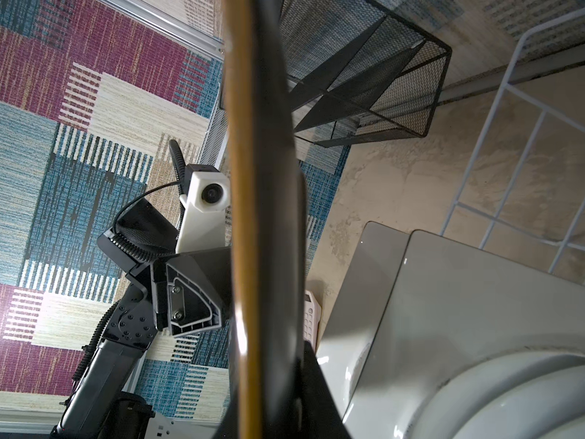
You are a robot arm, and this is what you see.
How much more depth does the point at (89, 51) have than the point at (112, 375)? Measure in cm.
~26 centimetres

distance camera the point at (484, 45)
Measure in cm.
~37 centimetres

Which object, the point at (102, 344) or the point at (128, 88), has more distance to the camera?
the point at (128, 88)

